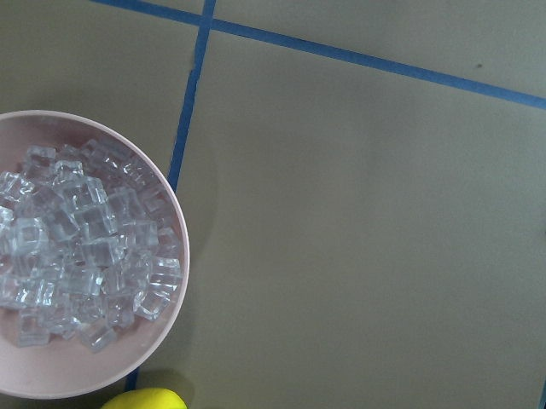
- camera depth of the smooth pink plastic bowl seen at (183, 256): 29 cm
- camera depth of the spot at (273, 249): 38 cm
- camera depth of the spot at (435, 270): 39 cm
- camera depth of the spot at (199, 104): 37 cm
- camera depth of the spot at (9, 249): 31 cm
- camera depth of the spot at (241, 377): 38 cm
